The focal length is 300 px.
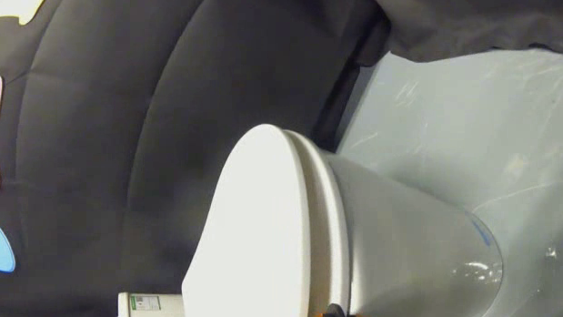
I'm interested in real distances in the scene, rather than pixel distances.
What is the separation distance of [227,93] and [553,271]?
74.7 cm

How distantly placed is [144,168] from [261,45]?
439 millimetres

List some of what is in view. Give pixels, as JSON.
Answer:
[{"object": "toilet", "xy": [389, 253]}]

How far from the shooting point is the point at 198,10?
1.864ft

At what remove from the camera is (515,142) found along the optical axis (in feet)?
1.21

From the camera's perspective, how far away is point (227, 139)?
2.491 feet

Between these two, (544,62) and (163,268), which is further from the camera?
(163,268)

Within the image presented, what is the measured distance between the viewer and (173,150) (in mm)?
715

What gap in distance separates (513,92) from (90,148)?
2.953ft

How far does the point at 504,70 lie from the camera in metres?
0.42

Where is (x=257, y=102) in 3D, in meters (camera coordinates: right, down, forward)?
(-0.063, -0.162, 0.740)

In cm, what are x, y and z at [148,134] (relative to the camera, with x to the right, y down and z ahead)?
(-32.2, -7.6, 67.0)

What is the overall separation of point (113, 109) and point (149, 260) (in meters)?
0.54

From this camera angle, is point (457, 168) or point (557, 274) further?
point (457, 168)

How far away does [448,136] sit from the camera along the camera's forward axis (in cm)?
49.5

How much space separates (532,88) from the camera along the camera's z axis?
361mm

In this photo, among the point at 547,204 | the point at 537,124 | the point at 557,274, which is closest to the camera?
the point at 557,274

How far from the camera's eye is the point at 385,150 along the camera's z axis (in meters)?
0.63
